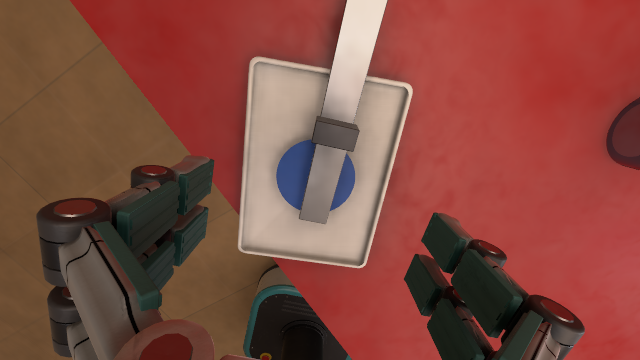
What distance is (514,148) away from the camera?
234 millimetres

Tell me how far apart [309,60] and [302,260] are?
0.184 metres

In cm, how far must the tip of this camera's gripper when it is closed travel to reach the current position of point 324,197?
8.2

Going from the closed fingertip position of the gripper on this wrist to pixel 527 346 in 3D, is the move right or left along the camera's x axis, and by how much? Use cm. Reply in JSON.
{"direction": "right", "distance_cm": 5.5}

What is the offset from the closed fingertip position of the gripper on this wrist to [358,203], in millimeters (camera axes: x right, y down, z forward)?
(38, -2, 102)

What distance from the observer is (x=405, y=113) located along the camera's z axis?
212 millimetres

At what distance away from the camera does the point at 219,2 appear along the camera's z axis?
0.195 metres

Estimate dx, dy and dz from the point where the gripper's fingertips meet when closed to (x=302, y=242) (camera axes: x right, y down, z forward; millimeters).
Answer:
(-16, 38, 116)

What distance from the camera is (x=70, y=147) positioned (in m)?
0.994

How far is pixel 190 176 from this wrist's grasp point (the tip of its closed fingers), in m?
0.070

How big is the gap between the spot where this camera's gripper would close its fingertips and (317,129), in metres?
0.080

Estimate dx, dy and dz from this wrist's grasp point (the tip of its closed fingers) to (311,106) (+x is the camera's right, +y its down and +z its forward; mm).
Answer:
(-6, -86, 71)

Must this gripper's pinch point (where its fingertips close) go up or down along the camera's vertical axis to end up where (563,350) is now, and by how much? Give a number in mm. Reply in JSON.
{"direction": "down", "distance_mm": 27}

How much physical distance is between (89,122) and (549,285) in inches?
52.59

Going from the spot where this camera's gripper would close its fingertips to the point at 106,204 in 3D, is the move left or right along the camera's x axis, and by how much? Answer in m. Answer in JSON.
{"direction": "left", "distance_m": 0.061}

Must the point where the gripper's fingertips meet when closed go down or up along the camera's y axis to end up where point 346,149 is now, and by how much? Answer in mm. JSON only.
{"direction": "up", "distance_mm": 49}

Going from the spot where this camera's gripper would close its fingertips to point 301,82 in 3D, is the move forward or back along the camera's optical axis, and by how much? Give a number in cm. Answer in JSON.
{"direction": "forward", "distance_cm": 6.4}

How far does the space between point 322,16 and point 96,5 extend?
0.557 feet

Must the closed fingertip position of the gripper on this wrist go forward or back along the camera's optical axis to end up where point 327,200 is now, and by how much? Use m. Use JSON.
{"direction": "forward", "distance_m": 0.083}

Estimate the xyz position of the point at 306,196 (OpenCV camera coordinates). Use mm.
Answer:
(-12, 14, 228)
